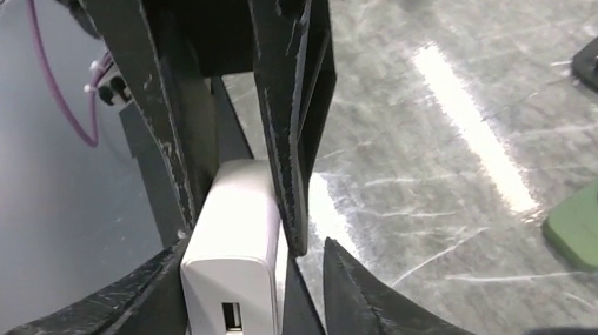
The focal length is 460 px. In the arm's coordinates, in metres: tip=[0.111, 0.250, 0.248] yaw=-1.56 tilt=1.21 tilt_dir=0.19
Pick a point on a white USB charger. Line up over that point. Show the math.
White USB charger: at (233, 266)
Spot straight below the gripper: (255, 249)
Gap right in the image ≈ 0.006 m (measured in the arm's xy plane; from this camera angle, the point appears left of the landing spot)
Gap up in the image ≈ -0.009 m
Image right, in the arm's axes = (cos(yaw), sin(yaw)) = (cos(-1.56), sin(-1.56)) = (0.011, -1.000)
Image up, in the arm's axes = (-sin(yaw), cos(yaw)) = (1.000, 0.011)
Move = gap right × image right + gap up × image up = 0.006 × (0.011, -1.000) + (-0.009) × (1.000, 0.011) = (-0.009, -0.006) m
Target = tip + move = (0.111, 0.250) + (-0.009, -0.006) = (0.102, 0.244) m
Distance to move = √((-0.009)² + (-0.006)²) = 0.011 m
Lined up before moving (within 0.02 m)? 0.011 < 0.02, so yes
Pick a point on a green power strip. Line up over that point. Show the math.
Green power strip: at (586, 236)
Spot straight below the gripper: (255, 249)
Gap right in the image ≈ 0.122 m
Gap up in the image ≈ 0.031 m
Image right, in the arm's axes = (cos(yaw), sin(yaw)) = (cos(-1.56), sin(-1.56)) = (0.011, -1.000)
Image up, in the arm's axes = (-sin(yaw), cos(yaw)) = (1.000, 0.011)
Move = gap right × image right + gap up × image up = 0.122 × (0.011, -1.000) + 0.031 × (1.000, 0.011) = (0.032, -0.122) m
Target = tip + move = (0.111, 0.250) + (0.032, -0.122) = (0.143, 0.128) m
Distance to move = √(0.032² + (-0.122)²) = 0.126 m
Lined up before moving (within 0.02 m)? 0.126 ≥ 0.02, so no
